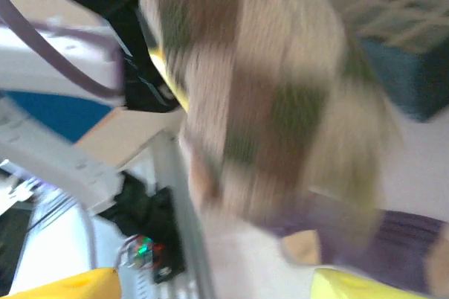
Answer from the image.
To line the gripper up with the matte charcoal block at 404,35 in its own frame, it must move 0.070 meters up.
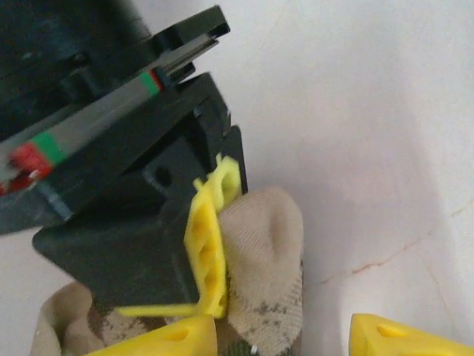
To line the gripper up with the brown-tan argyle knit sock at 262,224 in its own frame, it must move 0.006 meters up.
